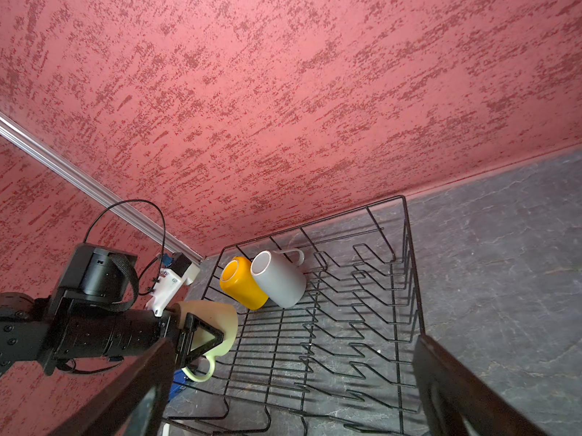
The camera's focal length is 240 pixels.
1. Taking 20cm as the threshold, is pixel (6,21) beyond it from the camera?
Yes
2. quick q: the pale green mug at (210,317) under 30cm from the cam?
No
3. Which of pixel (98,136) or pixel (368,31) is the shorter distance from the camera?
Pixel (368,31)
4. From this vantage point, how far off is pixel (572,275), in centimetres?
~30.7cm
